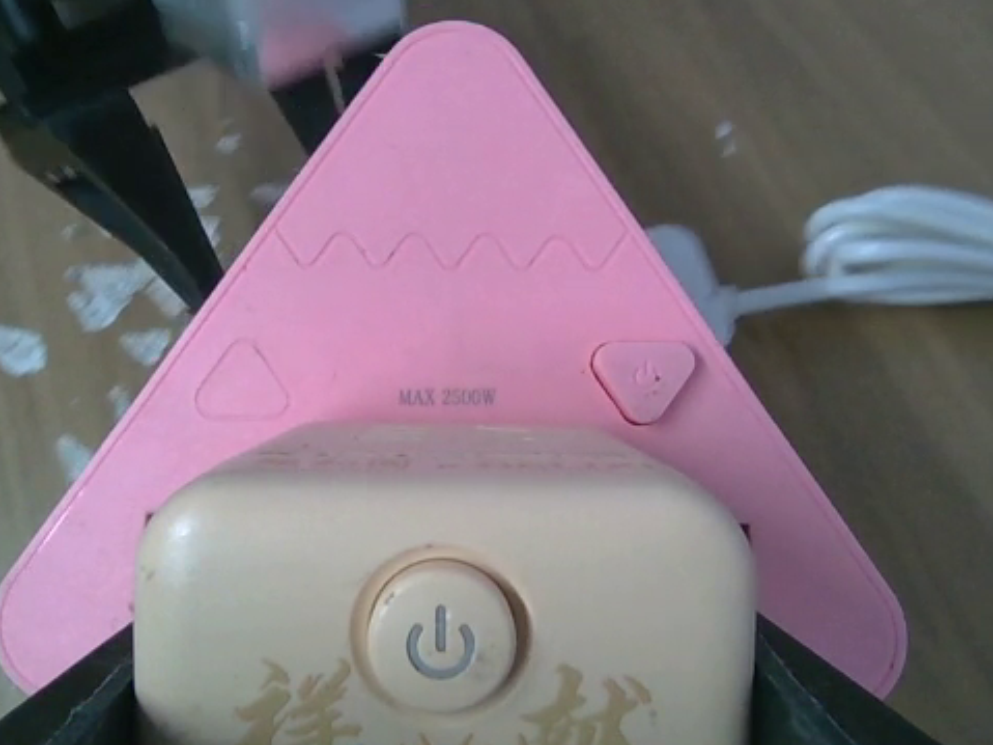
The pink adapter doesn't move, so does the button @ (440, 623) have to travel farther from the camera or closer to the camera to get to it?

Farther.

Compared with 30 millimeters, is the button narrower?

Yes.

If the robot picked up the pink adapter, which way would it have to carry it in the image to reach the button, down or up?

Down.

